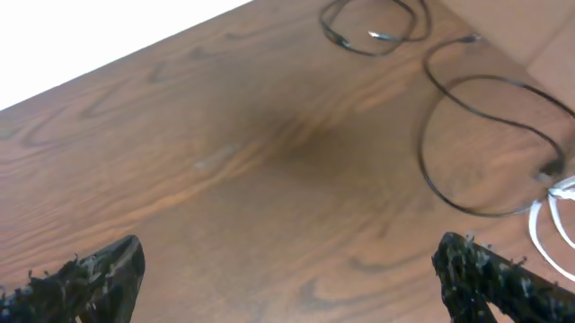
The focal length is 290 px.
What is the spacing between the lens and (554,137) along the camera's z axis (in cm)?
41.2

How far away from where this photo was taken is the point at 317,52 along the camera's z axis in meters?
0.53

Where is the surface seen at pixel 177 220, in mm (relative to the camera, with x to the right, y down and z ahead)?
(-155, 87, 421)

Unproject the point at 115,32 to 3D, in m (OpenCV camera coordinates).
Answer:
(-0.312, -0.235, 0.533)

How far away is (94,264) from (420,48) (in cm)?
56.5

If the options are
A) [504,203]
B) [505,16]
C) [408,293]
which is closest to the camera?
[408,293]

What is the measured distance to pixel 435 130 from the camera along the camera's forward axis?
0.44m

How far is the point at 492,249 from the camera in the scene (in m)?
0.36

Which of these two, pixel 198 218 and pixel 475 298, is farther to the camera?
pixel 198 218

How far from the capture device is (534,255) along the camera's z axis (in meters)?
0.35

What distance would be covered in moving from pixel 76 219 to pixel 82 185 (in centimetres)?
5.6

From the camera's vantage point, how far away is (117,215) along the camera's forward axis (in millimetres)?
434

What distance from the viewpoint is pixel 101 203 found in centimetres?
44.6

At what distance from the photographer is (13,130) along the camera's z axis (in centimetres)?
52.5

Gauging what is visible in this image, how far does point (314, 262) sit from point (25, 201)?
465 millimetres

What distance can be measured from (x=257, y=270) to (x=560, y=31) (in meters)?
0.53

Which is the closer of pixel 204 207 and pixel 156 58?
pixel 204 207

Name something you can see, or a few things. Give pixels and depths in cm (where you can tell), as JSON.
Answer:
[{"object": "thin black cord", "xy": [431, 184]}, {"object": "white cord", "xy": [534, 224]}, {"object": "smaller black coil", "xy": [373, 26], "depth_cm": 54.0}]
